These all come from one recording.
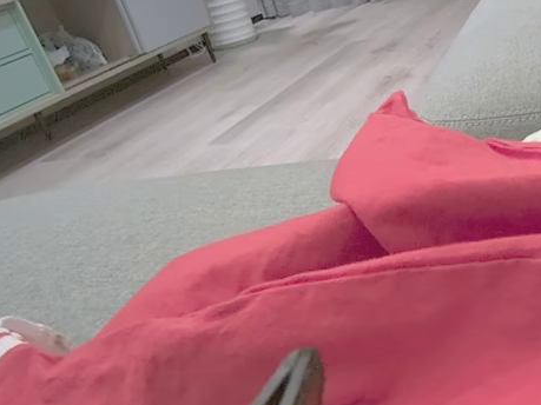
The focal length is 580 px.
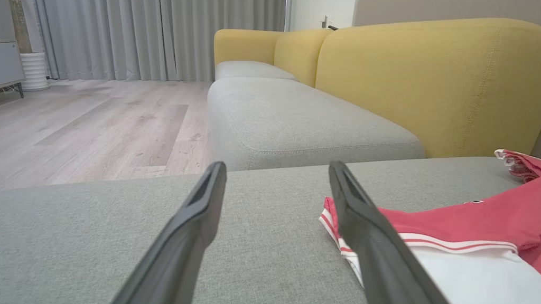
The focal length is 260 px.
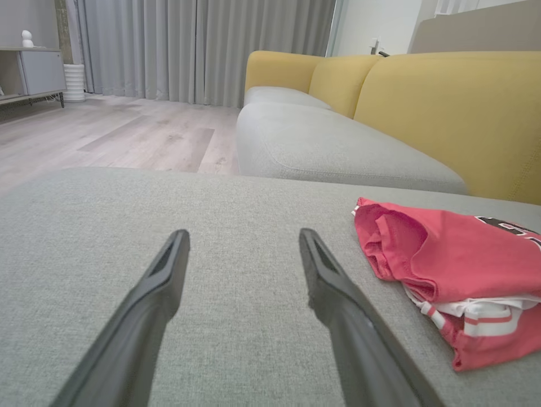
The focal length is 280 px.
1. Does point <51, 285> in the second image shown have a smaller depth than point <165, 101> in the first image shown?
yes
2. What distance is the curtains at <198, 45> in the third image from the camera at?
10.9 feet
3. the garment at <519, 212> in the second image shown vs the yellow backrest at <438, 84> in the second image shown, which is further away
the yellow backrest
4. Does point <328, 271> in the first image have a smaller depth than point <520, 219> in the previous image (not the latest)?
yes
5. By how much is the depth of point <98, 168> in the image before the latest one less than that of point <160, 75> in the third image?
7.3 feet
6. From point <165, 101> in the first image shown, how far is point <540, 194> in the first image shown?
8.7 feet
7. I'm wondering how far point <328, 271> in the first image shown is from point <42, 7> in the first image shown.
9.8 feet
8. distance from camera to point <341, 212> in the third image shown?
1.2 feet
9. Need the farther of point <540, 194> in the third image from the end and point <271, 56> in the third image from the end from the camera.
point <271, 56> in the third image from the end
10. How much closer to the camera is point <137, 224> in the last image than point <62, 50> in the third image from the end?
8.3 feet
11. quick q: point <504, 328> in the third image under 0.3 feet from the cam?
no
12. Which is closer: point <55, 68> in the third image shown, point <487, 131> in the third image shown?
point <487, 131> in the third image shown
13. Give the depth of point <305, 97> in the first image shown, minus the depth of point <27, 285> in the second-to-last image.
6.6 feet
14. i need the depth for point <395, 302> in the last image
0.8 feet
